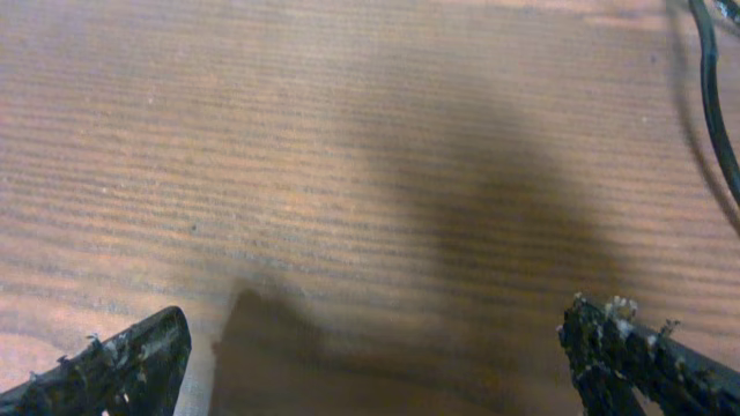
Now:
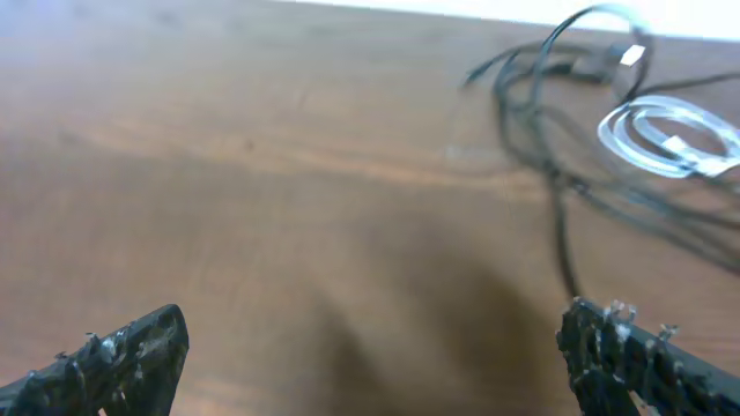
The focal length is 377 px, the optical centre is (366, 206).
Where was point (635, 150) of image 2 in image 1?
out of view
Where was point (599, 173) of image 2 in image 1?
out of view
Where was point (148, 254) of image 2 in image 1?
[56, 108]
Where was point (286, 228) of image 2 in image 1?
[267, 71]
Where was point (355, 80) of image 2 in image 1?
out of view
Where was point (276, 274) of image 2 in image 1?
[254, 139]
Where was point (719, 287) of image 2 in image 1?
out of view
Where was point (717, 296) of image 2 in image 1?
out of view
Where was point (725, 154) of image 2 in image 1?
out of view
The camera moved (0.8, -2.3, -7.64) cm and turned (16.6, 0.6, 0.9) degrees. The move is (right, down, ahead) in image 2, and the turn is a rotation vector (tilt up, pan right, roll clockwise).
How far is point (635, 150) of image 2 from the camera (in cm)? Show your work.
Same point in image 1: out of view, so can't triangulate
Depth by eye ≈ 31.5 cm
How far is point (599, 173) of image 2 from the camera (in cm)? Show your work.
Same point in image 1: out of view, so can't triangulate
Depth by eye ≈ 29.4 cm
